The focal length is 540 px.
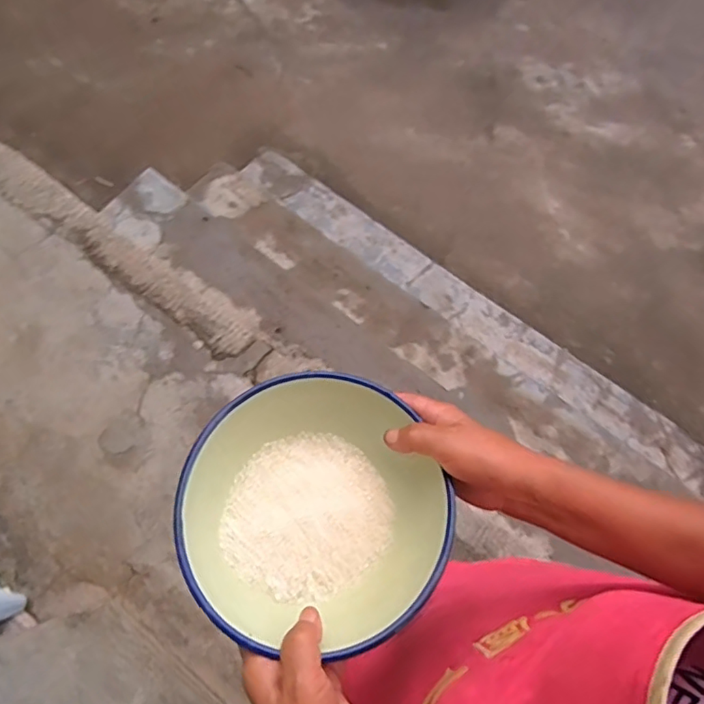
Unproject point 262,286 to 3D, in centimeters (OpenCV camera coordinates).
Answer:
(-26.8, -19.8, 161.3)

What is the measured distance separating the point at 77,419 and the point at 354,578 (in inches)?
42.96

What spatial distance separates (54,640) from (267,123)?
2.05 metres

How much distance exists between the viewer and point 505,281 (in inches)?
85.95

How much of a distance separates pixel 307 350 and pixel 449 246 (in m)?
1.00

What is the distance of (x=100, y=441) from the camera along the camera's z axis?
1263 mm

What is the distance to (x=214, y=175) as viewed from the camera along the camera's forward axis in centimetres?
200.8

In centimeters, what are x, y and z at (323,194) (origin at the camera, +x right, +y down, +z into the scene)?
(-12.1, -65.8, 223.4)

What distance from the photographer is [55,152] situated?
2.24m

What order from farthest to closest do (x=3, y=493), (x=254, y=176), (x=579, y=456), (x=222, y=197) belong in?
(x=254, y=176), (x=222, y=197), (x=579, y=456), (x=3, y=493)

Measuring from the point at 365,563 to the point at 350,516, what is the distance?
36 millimetres

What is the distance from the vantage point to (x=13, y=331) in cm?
134.4

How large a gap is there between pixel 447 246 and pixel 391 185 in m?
0.36

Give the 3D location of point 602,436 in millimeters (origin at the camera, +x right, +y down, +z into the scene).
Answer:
(801, 272, 1720)

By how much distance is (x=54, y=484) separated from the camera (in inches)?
48.18

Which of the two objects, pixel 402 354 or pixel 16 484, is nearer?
pixel 16 484

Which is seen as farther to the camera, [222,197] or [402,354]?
[222,197]

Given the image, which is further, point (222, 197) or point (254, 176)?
point (254, 176)

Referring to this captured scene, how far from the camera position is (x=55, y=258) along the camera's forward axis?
1413 millimetres

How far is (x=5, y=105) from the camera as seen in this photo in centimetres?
224.6

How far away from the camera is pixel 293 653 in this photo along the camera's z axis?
329 mm

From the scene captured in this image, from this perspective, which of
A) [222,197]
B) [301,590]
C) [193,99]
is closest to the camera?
[301,590]

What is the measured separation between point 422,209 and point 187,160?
3.408 feet
